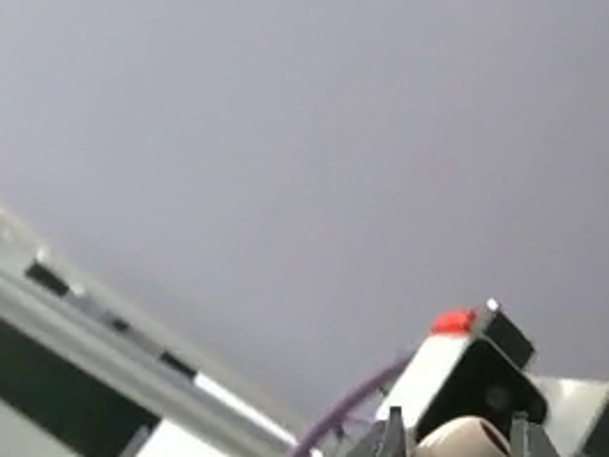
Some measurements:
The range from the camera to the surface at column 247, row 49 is 778mm.
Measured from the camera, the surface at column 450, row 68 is 726mm away.
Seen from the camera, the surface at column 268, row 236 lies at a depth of 817mm.
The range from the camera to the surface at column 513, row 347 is 287mm.
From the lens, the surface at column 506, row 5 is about 699mm away.
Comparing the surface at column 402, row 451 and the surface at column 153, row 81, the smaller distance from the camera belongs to the surface at column 402, row 451.
